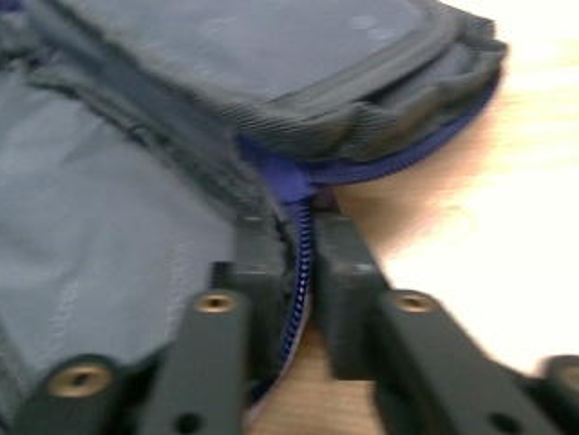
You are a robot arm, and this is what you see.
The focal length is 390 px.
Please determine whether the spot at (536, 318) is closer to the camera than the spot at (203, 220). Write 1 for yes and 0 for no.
1

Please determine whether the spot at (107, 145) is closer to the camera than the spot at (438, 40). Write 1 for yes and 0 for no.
0

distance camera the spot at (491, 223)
11.8cm.

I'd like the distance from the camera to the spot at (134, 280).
12.8cm.

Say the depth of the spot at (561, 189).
11.7cm.

